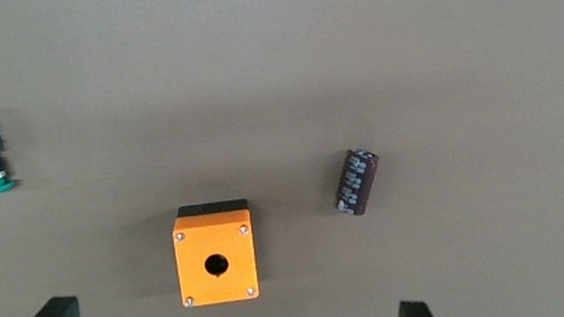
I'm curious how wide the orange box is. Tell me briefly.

Something like 71 mm.

